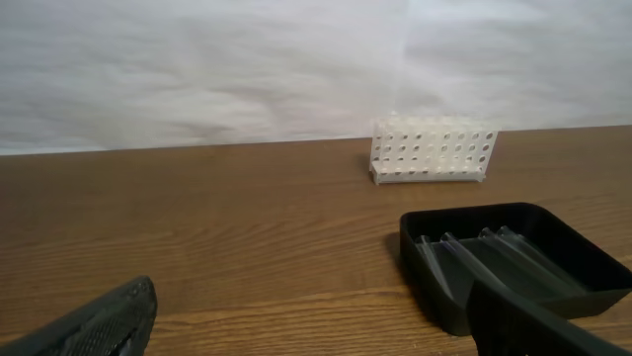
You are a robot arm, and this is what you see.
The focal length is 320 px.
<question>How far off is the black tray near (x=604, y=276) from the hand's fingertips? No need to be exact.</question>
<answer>From the end effector fingertips to the black tray it is 36 centimeters.</answer>
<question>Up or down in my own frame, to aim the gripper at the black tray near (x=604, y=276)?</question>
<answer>For pointing at the black tray near (x=604, y=276), the required vertical shift in the end effector's frame is down.</answer>
